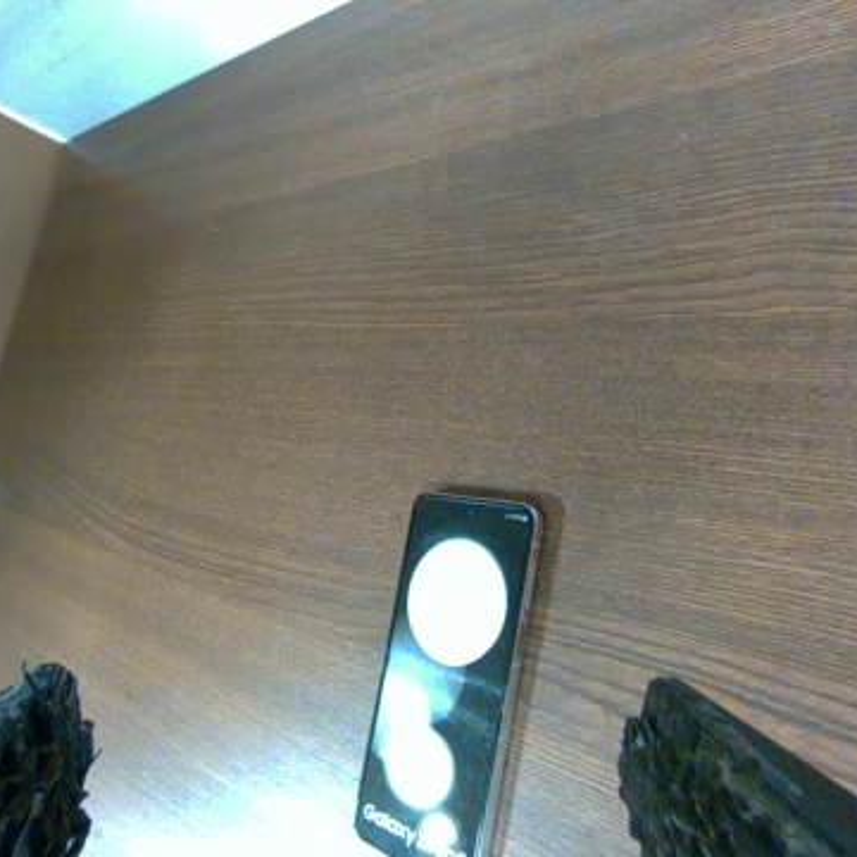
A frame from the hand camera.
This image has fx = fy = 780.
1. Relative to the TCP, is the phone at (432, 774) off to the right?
yes
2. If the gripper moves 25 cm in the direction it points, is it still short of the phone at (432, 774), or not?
no
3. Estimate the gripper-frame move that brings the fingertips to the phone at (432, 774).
right 2.8 cm, then down 20.6 cm, then forward 17.1 cm
